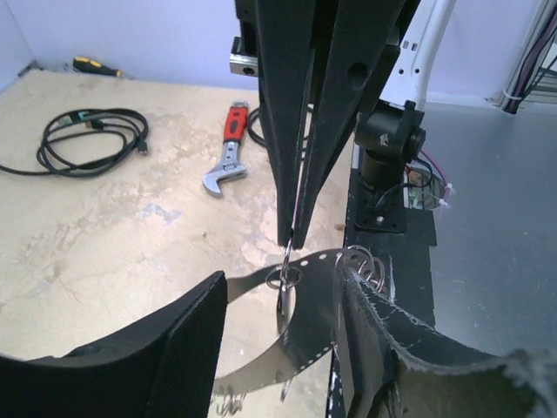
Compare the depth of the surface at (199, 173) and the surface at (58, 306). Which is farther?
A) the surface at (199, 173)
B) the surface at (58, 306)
A) the surface at (199, 173)
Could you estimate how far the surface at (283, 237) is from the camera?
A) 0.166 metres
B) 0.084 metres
A) 0.166 metres
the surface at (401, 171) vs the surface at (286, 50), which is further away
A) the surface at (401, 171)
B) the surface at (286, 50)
A) the surface at (401, 171)
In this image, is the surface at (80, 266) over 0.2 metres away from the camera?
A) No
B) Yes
B) Yes
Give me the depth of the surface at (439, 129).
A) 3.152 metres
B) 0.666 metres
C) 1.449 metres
B) 0.666 metres
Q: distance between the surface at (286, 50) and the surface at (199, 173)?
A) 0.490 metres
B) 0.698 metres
A) 0.490 metres
